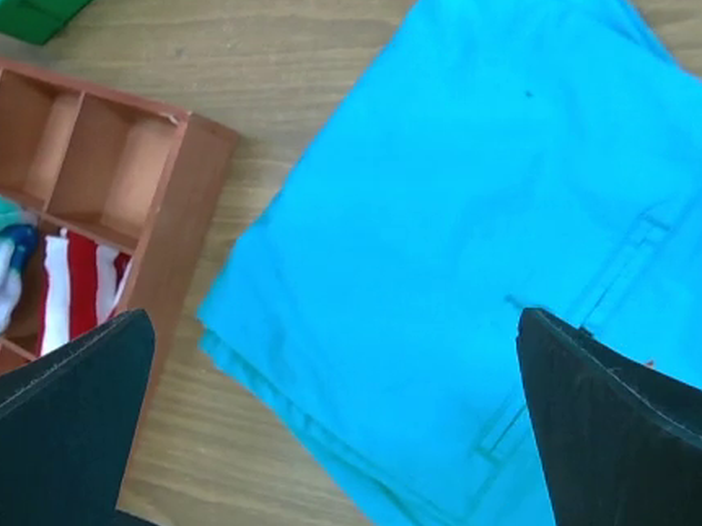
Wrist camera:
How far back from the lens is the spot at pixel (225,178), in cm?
40.7cm
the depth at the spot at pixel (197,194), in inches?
15.3in
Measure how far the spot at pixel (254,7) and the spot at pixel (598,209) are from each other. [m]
0.257m
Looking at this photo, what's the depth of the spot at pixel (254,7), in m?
0.411m
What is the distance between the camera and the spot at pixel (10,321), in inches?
16.1in
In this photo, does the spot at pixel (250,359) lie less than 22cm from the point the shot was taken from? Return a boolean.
false
